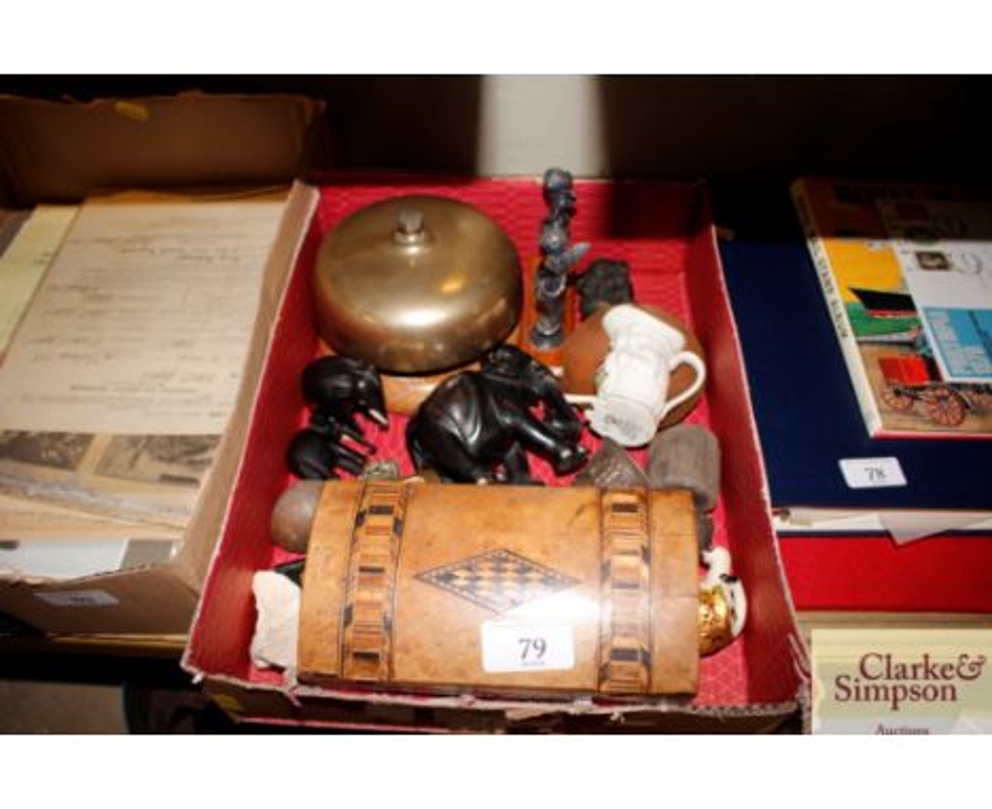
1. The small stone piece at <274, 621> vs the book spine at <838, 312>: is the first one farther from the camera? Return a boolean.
False
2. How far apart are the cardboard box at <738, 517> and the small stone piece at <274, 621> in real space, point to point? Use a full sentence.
The Euclidean distance from the cardboard box at <738, 517> to the small stone piece at <274, 621> measures 30.1 cm.
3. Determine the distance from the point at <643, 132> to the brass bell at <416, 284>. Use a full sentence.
The real-world distance between the point at <643, 132> and the brass bell at <416, 284> is approximately 23.7 cm.
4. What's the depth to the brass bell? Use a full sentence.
Looking through the camera, the brass bell is about 63.8 cm away.
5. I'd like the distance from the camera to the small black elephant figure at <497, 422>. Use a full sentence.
Looking through the camera, the small black elephant figure at <497, 422> is about 62.5 cm away.
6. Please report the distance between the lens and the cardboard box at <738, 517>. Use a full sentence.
Judging by eye, the cardboard box at <738, 517> is 62.6 cm from the camera.
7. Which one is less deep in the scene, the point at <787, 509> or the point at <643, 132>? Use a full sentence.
Of the point at <787, 509> and the point at <643, 132>, the one in front from the camera's view is the point at <787, 509>.
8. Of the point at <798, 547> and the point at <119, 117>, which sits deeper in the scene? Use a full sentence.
Of the two, the point at <798, 547> and the point at <119, 117>, the farther is the point at <119, 117>.
